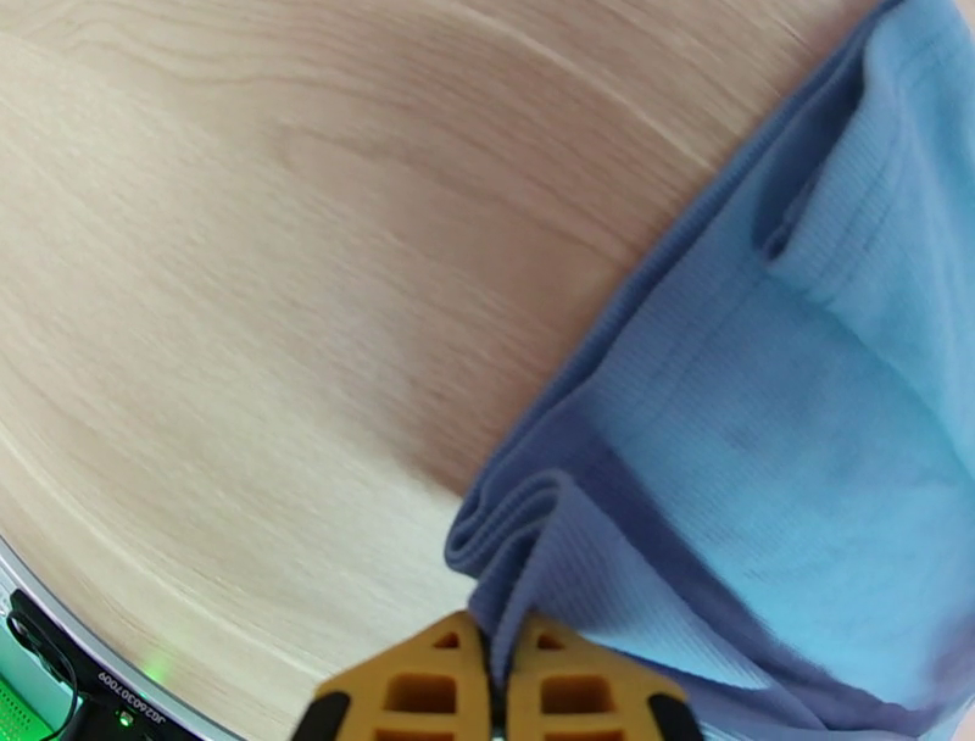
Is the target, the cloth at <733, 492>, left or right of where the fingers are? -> right
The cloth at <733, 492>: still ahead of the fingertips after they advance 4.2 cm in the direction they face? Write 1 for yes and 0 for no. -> 0
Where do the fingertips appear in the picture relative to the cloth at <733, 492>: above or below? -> below
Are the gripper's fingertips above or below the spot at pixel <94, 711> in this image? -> above
